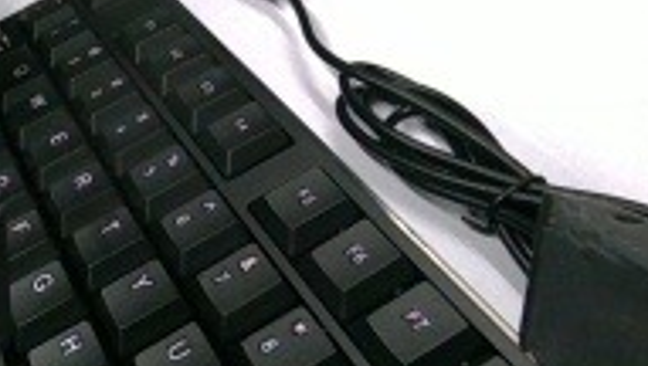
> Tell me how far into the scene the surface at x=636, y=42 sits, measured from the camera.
0.215 m.
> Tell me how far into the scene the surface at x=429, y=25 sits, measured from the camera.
0.231 m.
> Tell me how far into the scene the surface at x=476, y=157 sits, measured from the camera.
0.184 m.
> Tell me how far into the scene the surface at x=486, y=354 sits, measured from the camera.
0.136 m.
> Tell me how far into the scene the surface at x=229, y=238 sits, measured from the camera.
0.159 m.
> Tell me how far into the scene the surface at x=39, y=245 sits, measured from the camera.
0.163 m.
